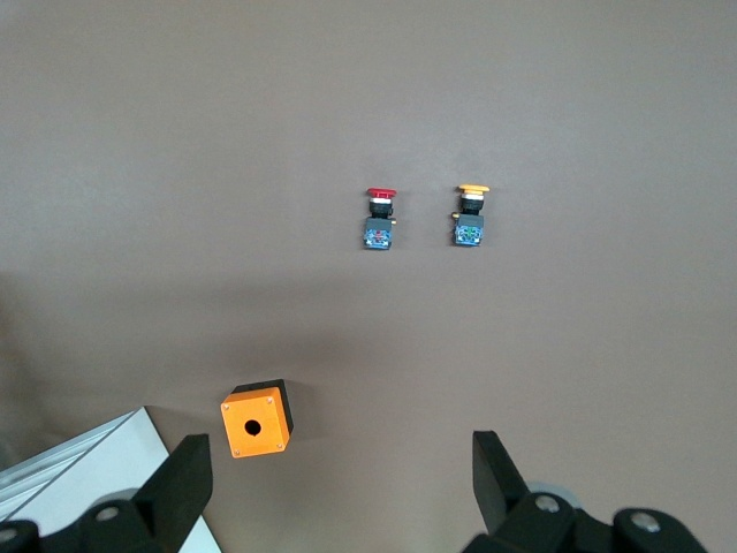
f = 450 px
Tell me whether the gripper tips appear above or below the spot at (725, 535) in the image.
above

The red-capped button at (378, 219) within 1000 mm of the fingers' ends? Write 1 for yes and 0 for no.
1

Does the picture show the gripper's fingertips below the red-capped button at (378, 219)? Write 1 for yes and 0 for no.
1

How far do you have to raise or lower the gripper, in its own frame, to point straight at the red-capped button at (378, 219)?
up by 87 mm

